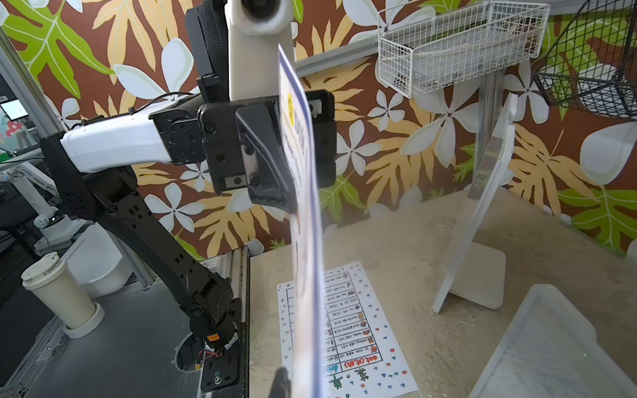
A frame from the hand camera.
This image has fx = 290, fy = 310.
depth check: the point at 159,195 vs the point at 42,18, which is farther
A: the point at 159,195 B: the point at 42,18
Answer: A
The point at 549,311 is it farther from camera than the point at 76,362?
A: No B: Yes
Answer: A
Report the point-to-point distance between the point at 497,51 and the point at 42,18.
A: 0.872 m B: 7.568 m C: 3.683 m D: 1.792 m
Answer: A
